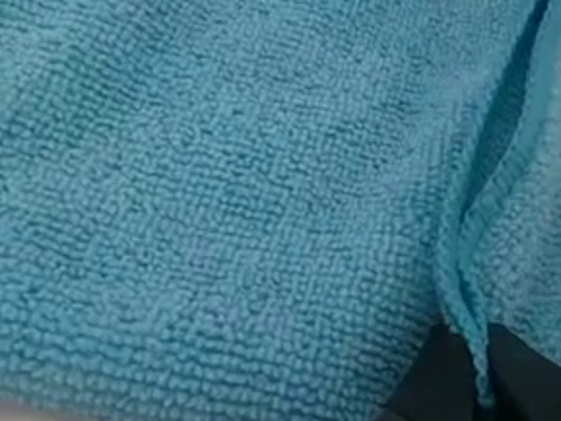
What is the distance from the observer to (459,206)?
0.11 m

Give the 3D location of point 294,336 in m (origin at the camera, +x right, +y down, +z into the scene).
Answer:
(0.002, 0.021, 0.104)

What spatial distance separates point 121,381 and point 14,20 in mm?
75

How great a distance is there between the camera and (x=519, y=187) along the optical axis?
117mm

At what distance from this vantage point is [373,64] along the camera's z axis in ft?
0.45

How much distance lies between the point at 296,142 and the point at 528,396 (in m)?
0.07

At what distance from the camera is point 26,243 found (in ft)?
0.37

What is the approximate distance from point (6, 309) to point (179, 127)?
0.04 m

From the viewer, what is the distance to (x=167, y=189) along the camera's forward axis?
12.0cm

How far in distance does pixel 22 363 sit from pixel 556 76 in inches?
4.57

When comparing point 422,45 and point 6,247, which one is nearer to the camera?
point 6,247

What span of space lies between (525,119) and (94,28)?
87 mm

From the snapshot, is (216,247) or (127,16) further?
(127,16)

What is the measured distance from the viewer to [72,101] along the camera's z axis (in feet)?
0.42

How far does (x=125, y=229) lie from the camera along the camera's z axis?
115 millimetres

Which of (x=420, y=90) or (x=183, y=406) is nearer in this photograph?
(x=183, y=406)

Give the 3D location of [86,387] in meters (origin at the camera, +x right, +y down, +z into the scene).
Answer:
(-0.029, 0.027, 0.101)

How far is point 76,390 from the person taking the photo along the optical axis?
101 millimetres

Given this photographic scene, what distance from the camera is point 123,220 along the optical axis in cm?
11.6

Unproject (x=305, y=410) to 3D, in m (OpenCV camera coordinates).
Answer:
(0.004, 0.032, 0.099)
